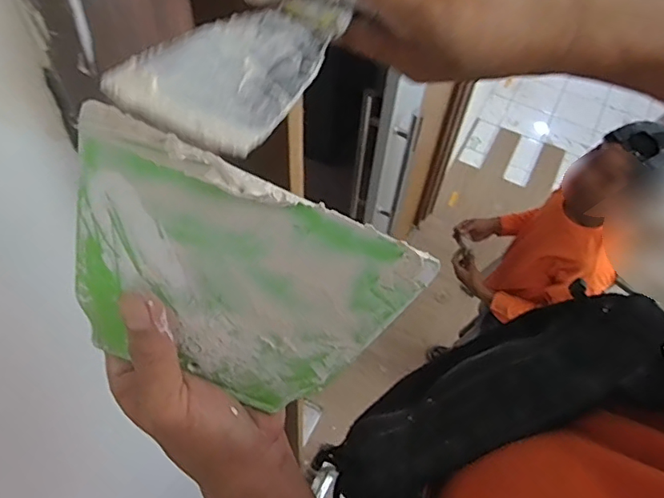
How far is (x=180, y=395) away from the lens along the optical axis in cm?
26.9

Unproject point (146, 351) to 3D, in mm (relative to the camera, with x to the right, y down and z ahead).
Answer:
(-92, 51, 263)

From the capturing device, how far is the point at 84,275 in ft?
0.877

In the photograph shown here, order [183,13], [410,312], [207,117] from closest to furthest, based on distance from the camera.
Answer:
[207,117] → [183,13] → [410,312]

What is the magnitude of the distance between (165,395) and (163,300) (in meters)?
0.047

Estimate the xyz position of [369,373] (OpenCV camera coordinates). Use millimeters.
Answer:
(185, 612, 2599)

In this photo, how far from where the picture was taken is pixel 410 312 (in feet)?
8.906

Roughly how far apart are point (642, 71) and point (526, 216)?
5.007 feet

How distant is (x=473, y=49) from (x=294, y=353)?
0.177 meters

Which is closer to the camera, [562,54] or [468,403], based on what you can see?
[562,54]

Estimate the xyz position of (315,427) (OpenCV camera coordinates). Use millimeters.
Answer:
(-75, 830, 2466)

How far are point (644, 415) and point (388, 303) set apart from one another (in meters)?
0.158

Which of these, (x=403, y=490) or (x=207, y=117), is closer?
(x=207, y=117)

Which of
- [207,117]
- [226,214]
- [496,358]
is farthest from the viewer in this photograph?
[496,358]

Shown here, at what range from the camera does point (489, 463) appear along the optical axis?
12.40 inches

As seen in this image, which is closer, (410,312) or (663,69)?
(663,69)

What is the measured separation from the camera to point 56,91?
0.332 metres

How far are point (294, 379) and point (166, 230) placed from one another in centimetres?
10.8

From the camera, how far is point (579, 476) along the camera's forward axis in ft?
0.878

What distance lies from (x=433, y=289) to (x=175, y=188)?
258.5 centimetres

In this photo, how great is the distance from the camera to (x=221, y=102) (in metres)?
0.186

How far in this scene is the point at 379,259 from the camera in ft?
0.834

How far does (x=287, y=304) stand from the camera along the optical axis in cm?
27.0
